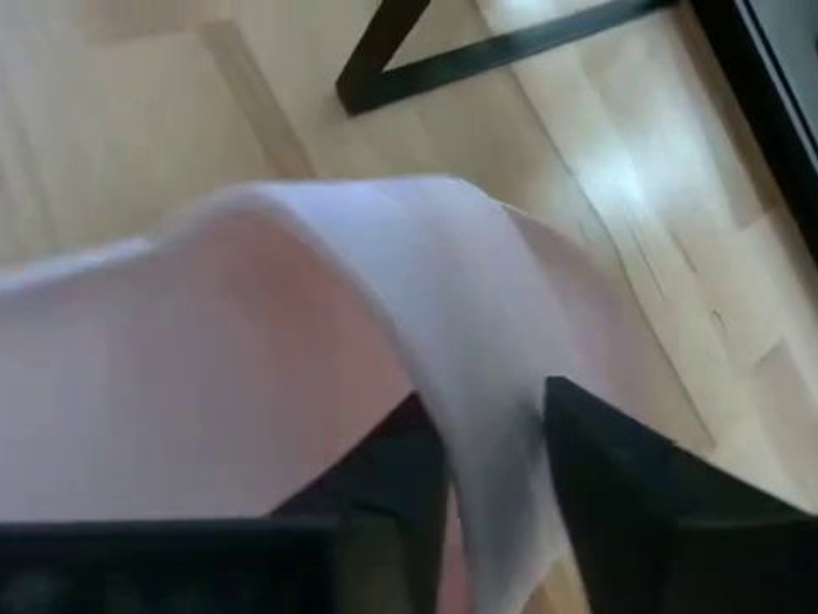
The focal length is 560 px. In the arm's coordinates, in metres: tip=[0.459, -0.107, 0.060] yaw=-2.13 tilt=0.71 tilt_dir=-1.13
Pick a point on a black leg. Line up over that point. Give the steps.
Black leg: pixel (370, 86)
Spot straight below the gripper: (511, 401)
Gap right in the image ~ -0.014 m
Gap up in the image ~ 0.108 m
Image right, in the arm's axes = (cos(yaw), sin(yaw)) = (cos(-2.13), sin(-2.13)) = (-0.531, -0.848)
Image up, in the arm's axes = (-sin(yaw), cos(yaw)) = (0.848, -0.531)
Move = gap right * image right + gap up * image up = -0.014 * (-0.531, -0.848) + 0.108 * (0.848, -0.531) = (0.099, -0.045) m
New position = tip + move = (0.459, -0.107) + (0.099, -0.045) = (0.558, -0.152) m
Distance to move = sqrt(0.099**2 + (-0.045)**2) = 0.109 m
Lined up to begin with (within 0.02 m)? 0.109 >= 0.02, so no
